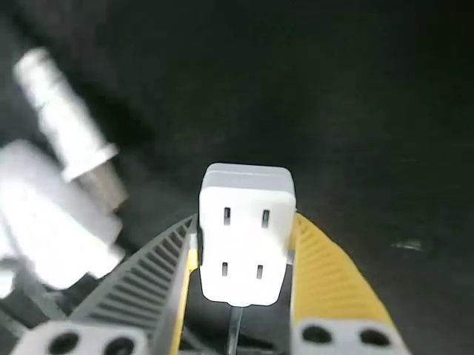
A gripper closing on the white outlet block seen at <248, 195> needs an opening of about 3.0cm.
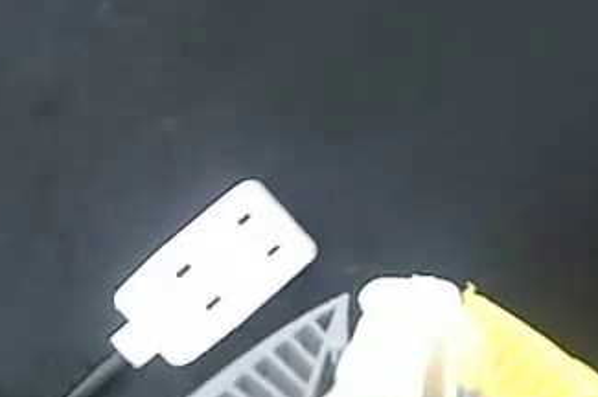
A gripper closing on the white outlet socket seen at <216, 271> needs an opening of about 3.2cm.
